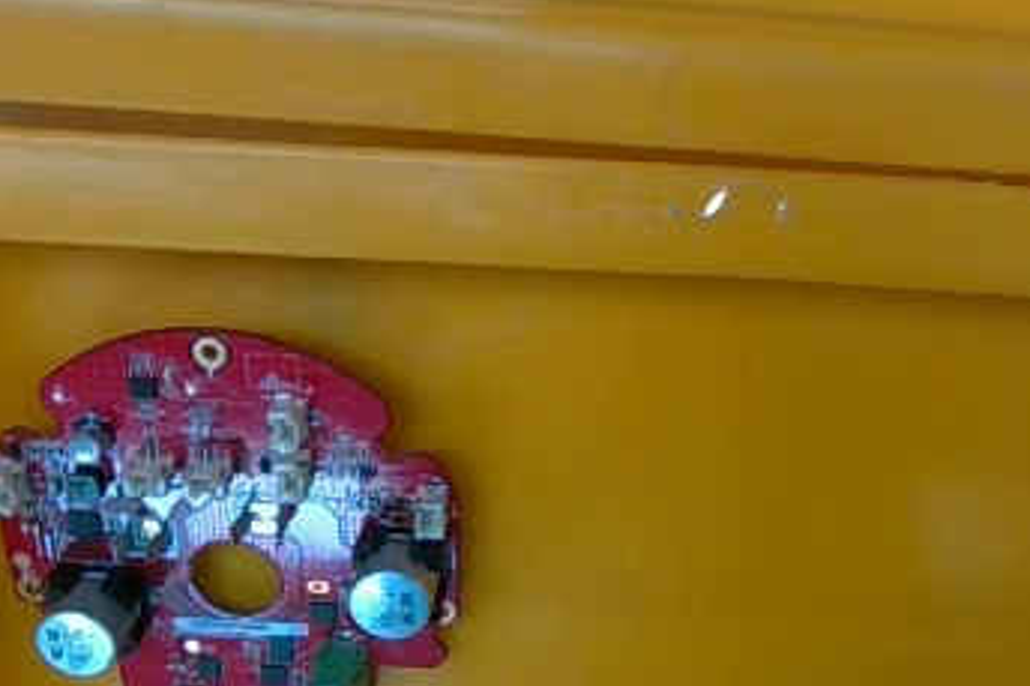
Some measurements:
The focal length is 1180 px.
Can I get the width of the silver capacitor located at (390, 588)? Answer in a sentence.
A grasp on the silver capacitor located at (390, 588) requires a jaw opening of about 15 mm.
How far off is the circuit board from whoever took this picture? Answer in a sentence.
Along the camera's viewing axis, the circuit board is 225 mm out.
